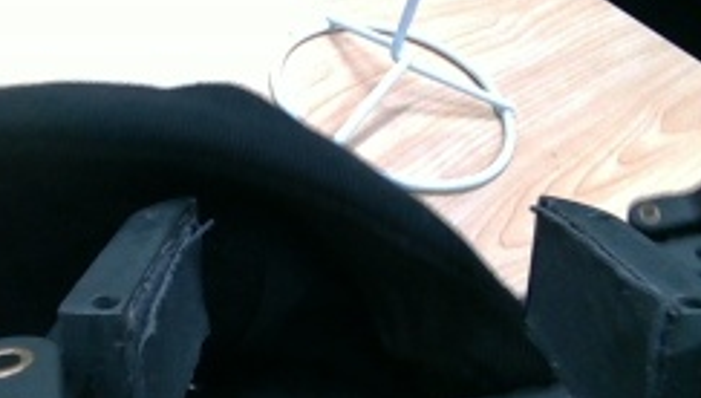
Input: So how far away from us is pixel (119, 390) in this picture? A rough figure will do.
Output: about 7 cm
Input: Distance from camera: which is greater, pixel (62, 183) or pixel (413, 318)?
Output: pixel (413, 318)
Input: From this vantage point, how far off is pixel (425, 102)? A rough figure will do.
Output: about 35 cm
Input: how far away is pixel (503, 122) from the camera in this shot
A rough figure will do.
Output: about 36 cm
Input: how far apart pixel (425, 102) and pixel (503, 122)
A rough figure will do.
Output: about 5 cm
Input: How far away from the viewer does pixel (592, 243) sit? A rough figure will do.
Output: about 9 cm
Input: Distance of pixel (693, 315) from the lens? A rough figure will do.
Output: about 7 cm
